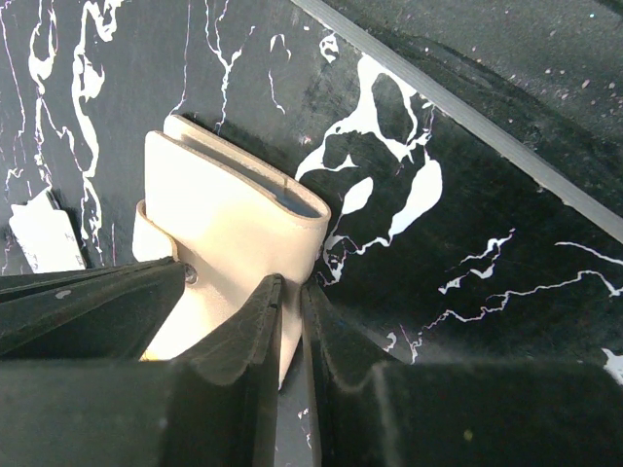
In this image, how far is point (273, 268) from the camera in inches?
5.55

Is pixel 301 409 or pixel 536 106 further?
pixel 301 409

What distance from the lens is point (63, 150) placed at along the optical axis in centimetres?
22.4

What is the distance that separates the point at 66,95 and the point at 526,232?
0.691 ft

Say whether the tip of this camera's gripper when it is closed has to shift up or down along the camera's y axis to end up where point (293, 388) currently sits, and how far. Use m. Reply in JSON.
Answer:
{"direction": "down", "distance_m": 0.047}

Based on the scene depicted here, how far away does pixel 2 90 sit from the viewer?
0.243 meters

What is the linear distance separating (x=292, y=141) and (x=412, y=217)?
0.045 m

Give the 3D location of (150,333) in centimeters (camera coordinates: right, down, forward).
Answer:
(-5.6, 3.5, 14.5)

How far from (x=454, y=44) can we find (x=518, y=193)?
44 millimetres

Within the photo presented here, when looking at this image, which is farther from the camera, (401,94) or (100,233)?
(100,233)

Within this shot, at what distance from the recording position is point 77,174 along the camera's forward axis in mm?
225

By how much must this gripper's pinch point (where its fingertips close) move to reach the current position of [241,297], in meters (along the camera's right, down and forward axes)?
(-0.019, 0.005, 0.006)

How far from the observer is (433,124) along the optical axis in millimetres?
107

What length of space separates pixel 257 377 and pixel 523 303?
0.249 ft

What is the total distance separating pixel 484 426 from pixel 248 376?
42 mm

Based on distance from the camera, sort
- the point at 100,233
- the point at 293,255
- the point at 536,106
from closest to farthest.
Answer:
the point at 536,106
the point at 293,255
the point at 100,233

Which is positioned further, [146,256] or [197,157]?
[146,256]

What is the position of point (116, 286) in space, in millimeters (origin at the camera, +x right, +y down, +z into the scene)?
(-62, 17, 130)

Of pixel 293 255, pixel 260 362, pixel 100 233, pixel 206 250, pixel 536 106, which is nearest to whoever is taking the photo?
pixel 260 362

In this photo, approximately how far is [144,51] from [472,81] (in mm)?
120

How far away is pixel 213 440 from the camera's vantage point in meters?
0.047

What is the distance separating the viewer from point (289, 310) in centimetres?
14.8

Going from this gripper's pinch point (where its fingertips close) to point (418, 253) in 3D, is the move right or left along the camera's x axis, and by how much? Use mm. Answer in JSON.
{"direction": "right", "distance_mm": 38}

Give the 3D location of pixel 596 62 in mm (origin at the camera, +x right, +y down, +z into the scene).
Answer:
(65, -39, 97)

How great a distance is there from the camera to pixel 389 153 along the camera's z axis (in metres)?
0.116

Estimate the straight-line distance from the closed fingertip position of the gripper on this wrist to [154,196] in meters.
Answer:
0.063

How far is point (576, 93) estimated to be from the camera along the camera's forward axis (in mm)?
101
